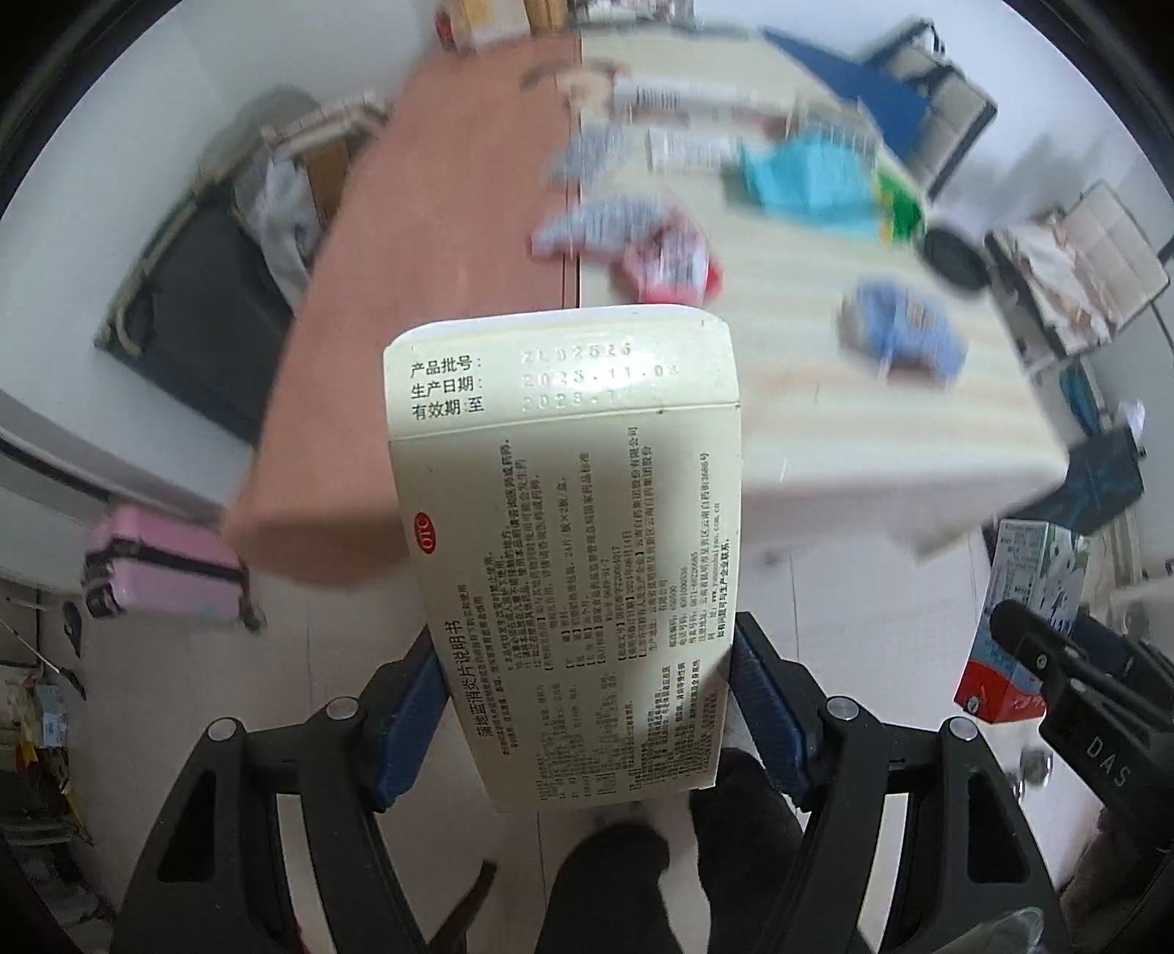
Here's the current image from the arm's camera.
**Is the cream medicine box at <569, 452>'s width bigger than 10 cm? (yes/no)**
No.

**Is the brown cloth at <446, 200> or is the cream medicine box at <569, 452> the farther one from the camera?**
The brown cloth.

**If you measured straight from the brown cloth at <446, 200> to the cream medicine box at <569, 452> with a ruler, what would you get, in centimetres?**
42.4 cm.

